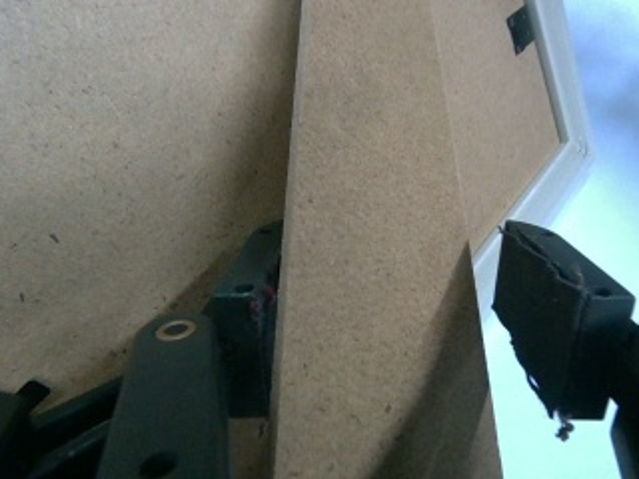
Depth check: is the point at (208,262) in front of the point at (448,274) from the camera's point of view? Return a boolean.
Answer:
False
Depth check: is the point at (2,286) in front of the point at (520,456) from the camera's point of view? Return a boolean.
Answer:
True
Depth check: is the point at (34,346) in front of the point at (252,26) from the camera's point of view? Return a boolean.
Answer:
True
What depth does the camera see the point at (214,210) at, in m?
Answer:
I'd say 0.120 metres.
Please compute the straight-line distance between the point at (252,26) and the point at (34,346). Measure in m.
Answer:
0.095 metres or so.
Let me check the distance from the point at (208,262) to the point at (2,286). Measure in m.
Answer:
I get 0.043 metres.
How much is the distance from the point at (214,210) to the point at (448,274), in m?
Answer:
0.066 metres
